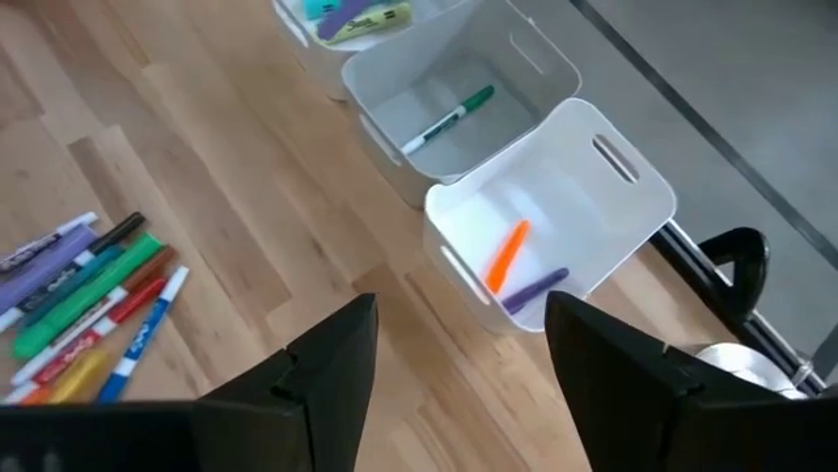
How far laterally do the gripper fingers have to travel to be aligned with the orange marker located at (507, 256) in cm? right by 6
What is the separation between the fingertips and the small purple marker located at (536, 289) in cm? Just the number. 30
How much does the wrist need to advance for the fingertips to be even with the orange marker located at (507, 256) in cm? Just the number. 27
